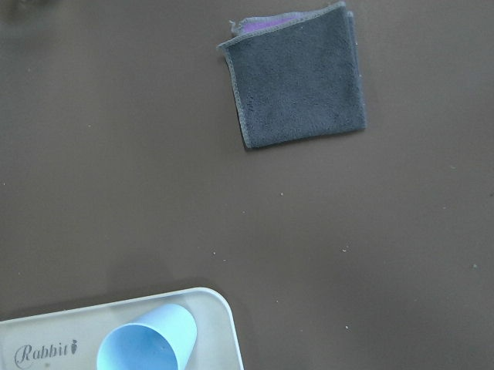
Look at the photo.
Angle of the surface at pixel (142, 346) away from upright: 20 deg
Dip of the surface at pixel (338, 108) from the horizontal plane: 5 deg
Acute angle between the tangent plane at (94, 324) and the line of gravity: 90 deg
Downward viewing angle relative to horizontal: 80 deg
